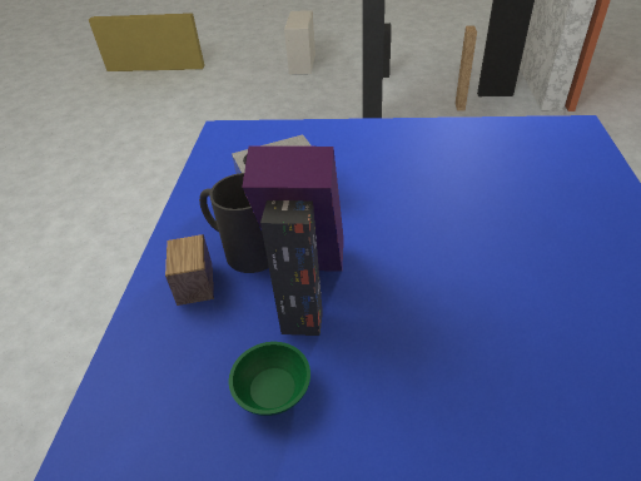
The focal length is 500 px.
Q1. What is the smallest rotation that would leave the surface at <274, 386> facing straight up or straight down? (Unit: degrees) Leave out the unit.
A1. 0

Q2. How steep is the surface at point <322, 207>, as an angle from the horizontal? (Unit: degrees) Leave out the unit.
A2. 68

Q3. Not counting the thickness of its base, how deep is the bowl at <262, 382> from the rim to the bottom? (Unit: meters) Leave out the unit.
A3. 0.023

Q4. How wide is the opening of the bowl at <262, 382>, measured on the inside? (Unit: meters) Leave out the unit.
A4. 0.075

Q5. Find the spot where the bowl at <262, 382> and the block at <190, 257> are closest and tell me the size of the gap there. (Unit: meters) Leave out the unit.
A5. 0.111

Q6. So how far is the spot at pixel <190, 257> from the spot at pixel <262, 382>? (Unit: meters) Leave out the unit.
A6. 0.176

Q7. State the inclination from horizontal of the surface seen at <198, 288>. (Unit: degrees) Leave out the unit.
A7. 90

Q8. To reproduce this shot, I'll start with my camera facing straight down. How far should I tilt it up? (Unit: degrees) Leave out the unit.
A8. 47

